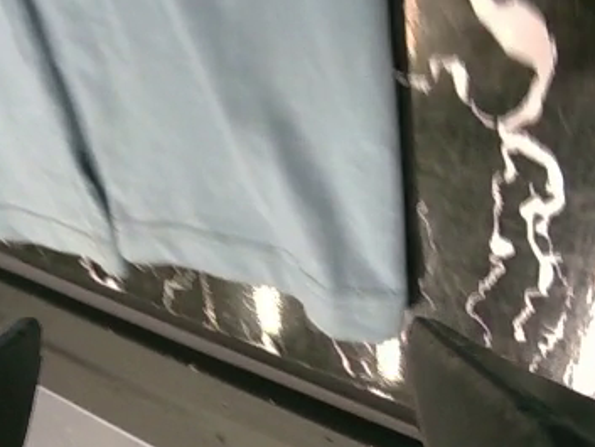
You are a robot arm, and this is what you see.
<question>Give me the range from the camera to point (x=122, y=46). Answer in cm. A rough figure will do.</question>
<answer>24</answer>
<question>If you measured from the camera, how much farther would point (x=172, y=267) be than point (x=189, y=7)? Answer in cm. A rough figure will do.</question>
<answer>10</answer>
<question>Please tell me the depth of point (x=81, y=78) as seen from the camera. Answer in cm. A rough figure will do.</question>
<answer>26</answer>
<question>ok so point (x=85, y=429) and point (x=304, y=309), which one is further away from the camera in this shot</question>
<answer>point (x=85, y=429)</answer>
